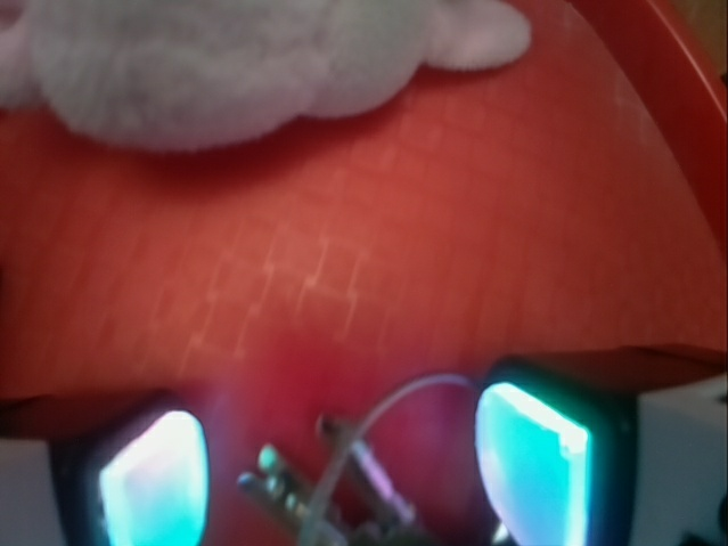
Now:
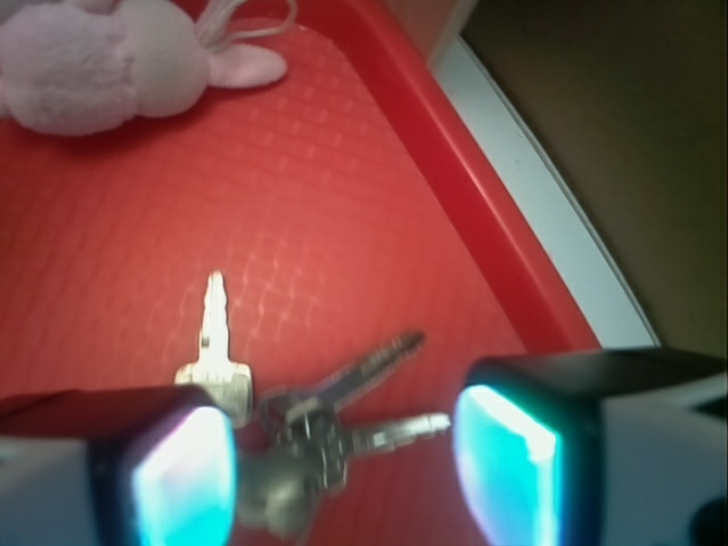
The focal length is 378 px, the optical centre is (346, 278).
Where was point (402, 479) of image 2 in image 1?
out of view
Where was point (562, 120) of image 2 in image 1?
out of view
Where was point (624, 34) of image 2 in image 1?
out of view
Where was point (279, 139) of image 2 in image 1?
[521, 163]
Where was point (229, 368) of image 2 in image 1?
out of view
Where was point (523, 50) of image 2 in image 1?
out of view
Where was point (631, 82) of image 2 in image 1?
out of view
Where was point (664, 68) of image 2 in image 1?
out of view
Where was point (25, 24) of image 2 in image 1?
out of view
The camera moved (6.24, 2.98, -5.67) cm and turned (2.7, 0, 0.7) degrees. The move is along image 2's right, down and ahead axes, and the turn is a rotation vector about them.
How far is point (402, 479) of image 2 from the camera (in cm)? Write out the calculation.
Match in image 1: out of view, so can't triangulate
Depth by eye ≈ 12.5 cm
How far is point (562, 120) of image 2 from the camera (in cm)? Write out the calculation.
Match in image 1: out of view, so can't triangulate
Depth by eye ≈ 14.7 cm
